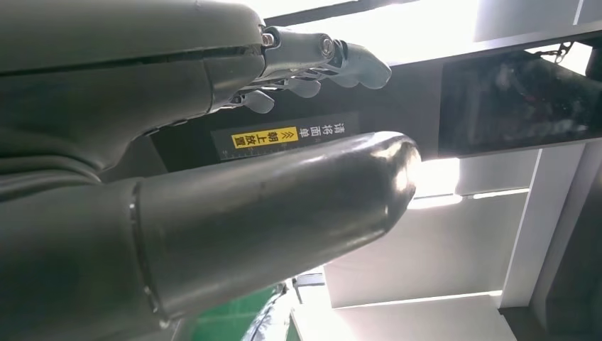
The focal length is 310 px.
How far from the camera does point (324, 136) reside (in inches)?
15.37
